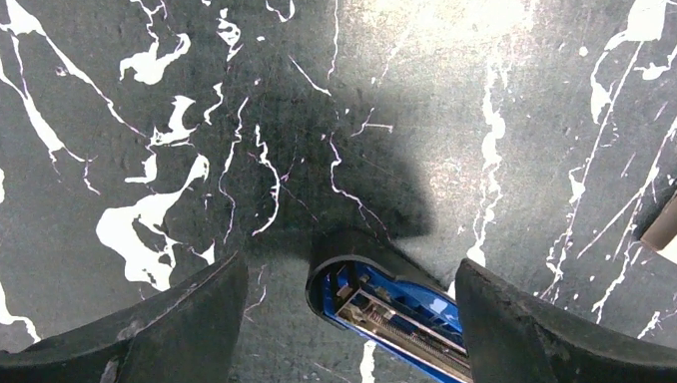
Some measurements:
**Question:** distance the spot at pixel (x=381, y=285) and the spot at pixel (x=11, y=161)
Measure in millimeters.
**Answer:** ~124 millimeters

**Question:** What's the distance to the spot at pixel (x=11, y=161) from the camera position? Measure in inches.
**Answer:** Looks like 5.5 inches.

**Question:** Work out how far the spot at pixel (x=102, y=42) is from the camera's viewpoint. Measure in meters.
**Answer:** 0.129 meters.

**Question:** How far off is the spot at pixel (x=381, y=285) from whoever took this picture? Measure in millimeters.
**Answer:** Looks like 139 millimeters.

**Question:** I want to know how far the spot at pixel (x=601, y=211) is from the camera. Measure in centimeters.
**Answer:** Approximately 16.6 centimeters.

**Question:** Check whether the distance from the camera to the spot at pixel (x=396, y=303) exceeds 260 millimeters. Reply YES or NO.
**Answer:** NO.

